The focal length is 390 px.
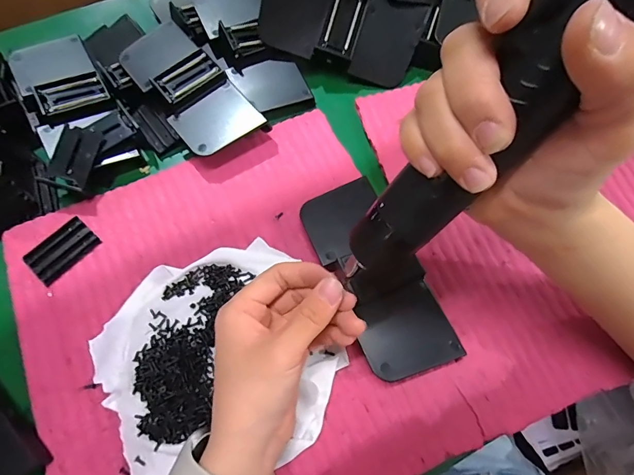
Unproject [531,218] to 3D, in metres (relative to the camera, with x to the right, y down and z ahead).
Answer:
(0.101, -0.009, 0.183)

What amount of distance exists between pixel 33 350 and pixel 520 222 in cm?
34.6

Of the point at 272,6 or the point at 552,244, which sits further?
the point at 272,6

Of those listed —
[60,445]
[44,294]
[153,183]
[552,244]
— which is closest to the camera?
[552,244]

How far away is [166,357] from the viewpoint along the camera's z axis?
11.33 inches

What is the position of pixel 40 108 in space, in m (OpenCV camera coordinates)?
(-0.251, -0.117, 0.352)

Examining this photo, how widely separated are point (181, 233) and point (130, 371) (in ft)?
0.387

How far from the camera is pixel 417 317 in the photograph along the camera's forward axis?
0.296 meters

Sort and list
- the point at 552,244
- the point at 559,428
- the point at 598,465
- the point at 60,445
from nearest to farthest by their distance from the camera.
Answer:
the point at 552,244 < the point at 60,445 < the point at 598,465 < the point at 559,428

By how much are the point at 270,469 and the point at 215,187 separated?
0.234 metres

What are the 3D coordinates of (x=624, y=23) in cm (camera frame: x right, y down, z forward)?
(8.9, -6.2, 11.3)

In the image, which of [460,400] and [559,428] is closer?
[460,400]

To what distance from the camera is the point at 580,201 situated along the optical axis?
16.7cm

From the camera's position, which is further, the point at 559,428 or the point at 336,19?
the point at 559,428

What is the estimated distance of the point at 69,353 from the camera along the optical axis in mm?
298

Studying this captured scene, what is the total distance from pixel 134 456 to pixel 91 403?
2.02 inches

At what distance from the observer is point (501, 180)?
7.08 inches

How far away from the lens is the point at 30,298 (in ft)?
1.027

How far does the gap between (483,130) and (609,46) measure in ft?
0.138

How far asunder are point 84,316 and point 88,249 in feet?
0.187

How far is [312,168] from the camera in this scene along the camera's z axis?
369 mm

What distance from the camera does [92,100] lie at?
370mm

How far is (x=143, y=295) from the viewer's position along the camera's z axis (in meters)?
0.314
